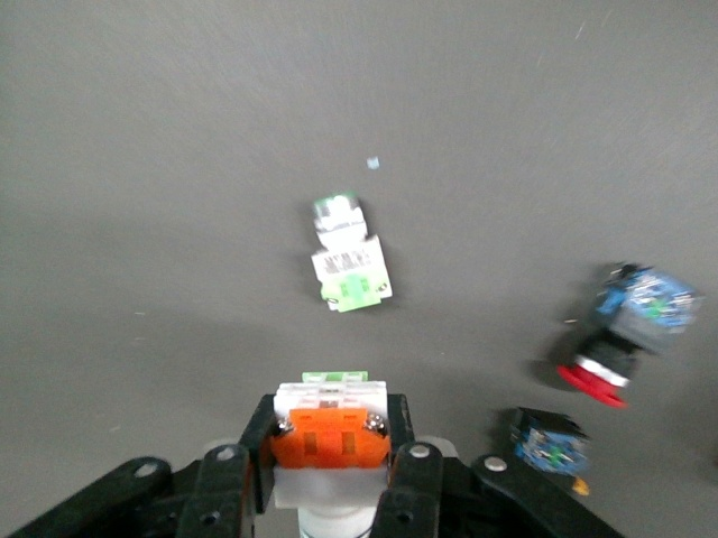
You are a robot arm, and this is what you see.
Which one is closer up, the orange block at (330, 432) or point (478, 260)? -> The orange block at (330, 432).
Tell me if the light-green block at (348, 260) is beyond 300 mm from the camera. -> No.
What's the camera depth reading for point (182, 86)? No need to be exact. -> 249 mm.
Quick one: depth of point (95, 433)? No need to be exact. -> 297 mm.
what depth is point (458, 436) at
No need to be exact. -> 285 mm.
How far from the camera would you say point (493, 114) is? No need to be exact. -> 244 mm.
Tell me the distance between point (95, 433) and point (493, 114). No need to be exact. -> 330 mm.
Find the depth of point (347, 296). No need to be exact. -> 241 mm.
